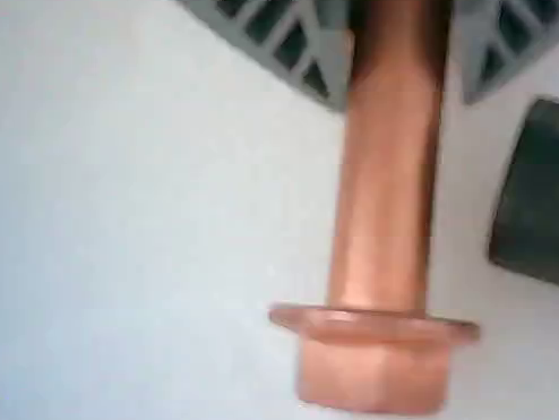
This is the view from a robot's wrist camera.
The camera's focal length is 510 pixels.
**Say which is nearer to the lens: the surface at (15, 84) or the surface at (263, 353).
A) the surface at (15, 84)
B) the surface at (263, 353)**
A

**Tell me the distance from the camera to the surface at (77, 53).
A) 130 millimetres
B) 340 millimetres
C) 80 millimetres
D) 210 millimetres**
A

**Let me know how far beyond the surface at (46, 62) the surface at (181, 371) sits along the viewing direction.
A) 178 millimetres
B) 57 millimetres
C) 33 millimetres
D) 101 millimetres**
C

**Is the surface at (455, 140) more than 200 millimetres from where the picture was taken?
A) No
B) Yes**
A

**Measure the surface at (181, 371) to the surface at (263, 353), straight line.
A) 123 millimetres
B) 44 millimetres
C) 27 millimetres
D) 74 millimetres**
C

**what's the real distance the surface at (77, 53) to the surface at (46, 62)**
8 millimetres

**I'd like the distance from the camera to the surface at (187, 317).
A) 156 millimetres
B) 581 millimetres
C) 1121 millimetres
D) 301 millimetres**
A

